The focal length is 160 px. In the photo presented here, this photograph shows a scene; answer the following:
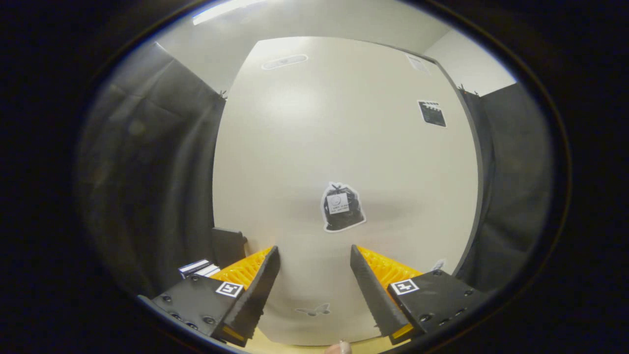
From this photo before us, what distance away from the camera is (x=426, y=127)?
0.145 m

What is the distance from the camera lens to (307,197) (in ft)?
0.492

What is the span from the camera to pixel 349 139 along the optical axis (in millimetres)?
151

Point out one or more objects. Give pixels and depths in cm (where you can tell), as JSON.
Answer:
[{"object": "black bag-shaped sticker", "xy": [342, 206]}, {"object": "tall off-white cabinet door", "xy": [344, 147], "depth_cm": 15.1}, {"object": "dark box", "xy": [227, 246]}, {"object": "small butterfly sticker", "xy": [313, 312]}]

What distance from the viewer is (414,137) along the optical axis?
0.145 meters

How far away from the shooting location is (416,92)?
0.149 m

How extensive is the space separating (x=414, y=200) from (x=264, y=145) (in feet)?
0.550

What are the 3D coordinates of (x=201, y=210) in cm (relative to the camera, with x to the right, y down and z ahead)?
(-51.8, 13.8, 56.4)

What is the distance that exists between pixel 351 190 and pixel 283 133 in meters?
0.096

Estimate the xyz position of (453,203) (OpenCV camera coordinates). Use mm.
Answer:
(153, 27, 135)

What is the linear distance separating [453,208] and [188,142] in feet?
3.203

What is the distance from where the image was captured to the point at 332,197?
14.8 centimetres

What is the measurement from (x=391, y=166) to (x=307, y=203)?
0.297ft

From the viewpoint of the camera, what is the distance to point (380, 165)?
0.480 ft

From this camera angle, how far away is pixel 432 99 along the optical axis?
0.146m
